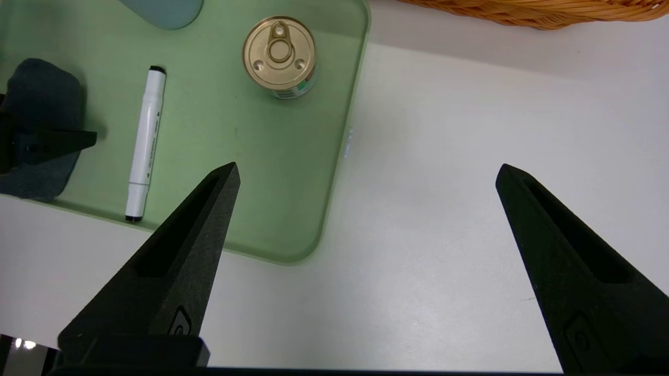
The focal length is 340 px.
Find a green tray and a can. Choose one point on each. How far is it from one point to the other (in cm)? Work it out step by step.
Green tray: at (226, 124), depth: about 33.6 cm
Can: at (279, 46), depth: about 29.7 cm
Offset across the image: about 8.5 cm
Depth offset = 33.6 - 29.7 = 3.9 cm
Distance = sqrt(offset across the image^2 + depth offset^2) = sqrt(8.5^2 + 3.9^2) = 9.4 cm
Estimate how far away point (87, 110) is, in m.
0.349
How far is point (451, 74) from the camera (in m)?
0.322
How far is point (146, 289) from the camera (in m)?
0.069
